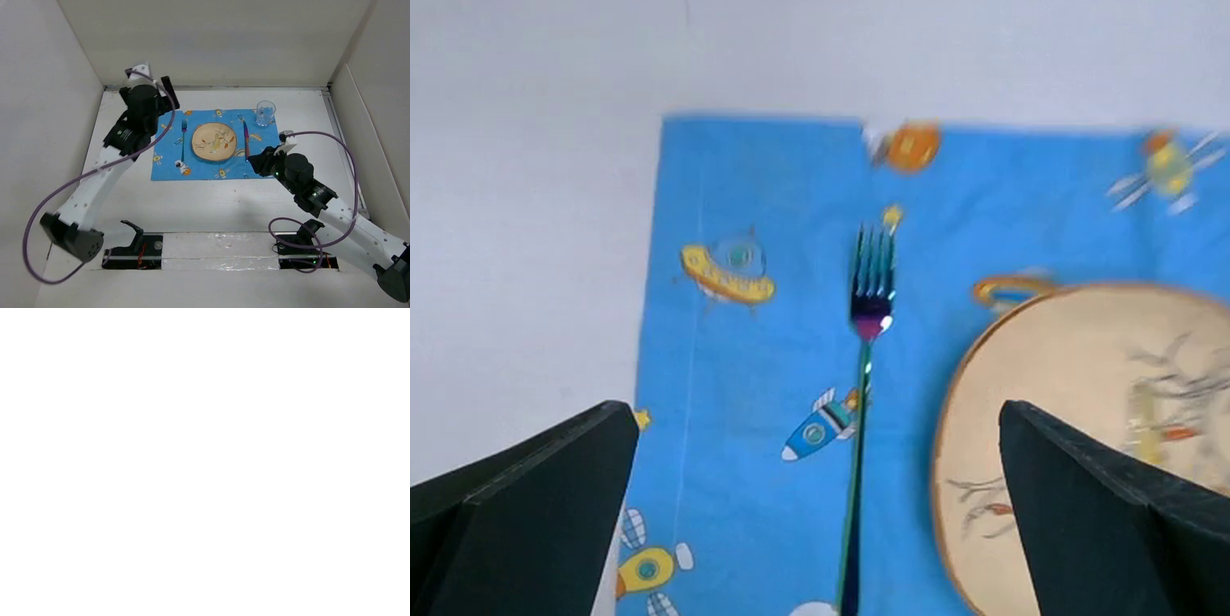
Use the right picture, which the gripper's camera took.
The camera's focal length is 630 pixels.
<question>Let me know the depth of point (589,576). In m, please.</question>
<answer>0.121 m</answer>
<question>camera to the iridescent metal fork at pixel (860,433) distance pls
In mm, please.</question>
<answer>338 mm</answer>
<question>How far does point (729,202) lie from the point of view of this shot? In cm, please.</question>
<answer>36.7 cm</answer>
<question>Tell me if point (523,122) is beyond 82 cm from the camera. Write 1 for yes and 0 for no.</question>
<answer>0</answer>
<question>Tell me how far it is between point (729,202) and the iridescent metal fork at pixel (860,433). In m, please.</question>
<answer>0.150 m</answer>
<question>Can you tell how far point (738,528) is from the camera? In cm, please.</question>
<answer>33.5 cm</answer>
